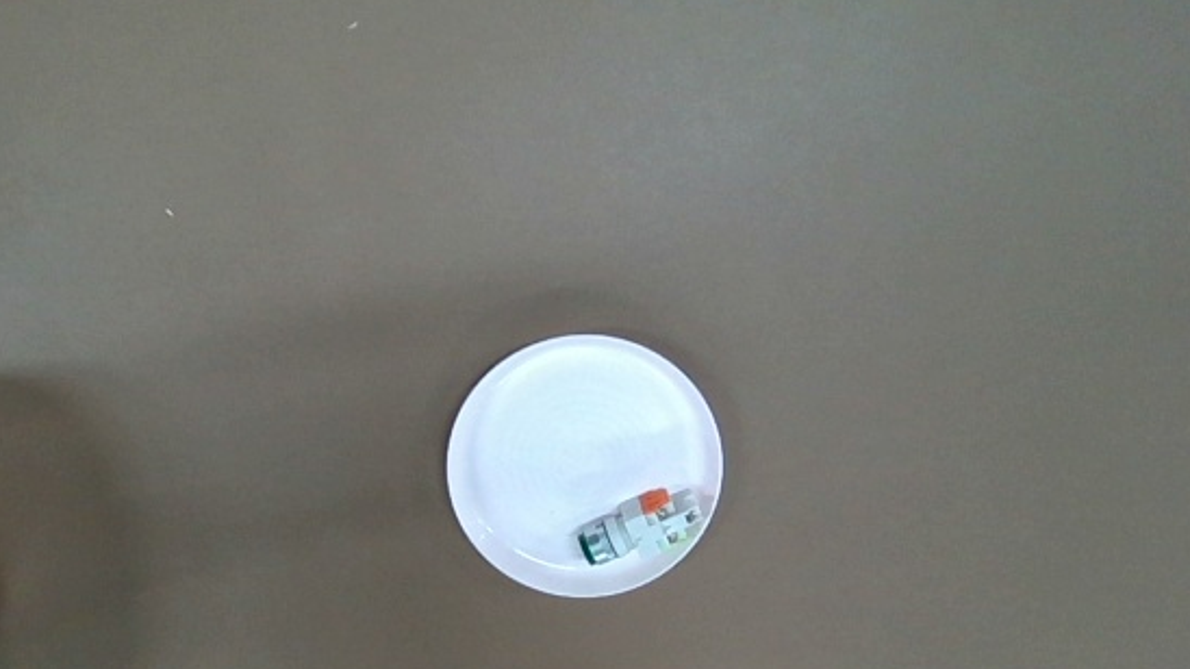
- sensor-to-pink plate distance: 575 mm.
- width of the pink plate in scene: 187 mm.
